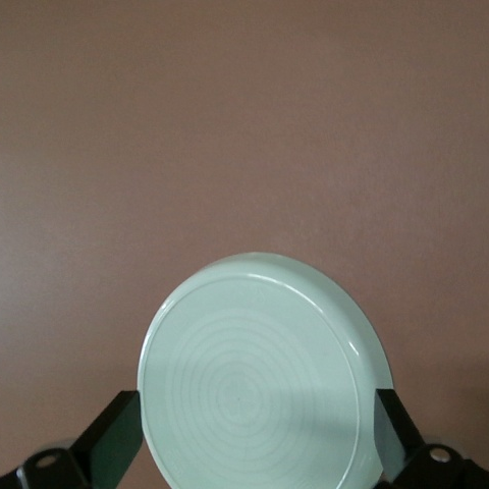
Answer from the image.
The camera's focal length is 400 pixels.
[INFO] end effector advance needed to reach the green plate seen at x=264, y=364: 7.0 centimetres.
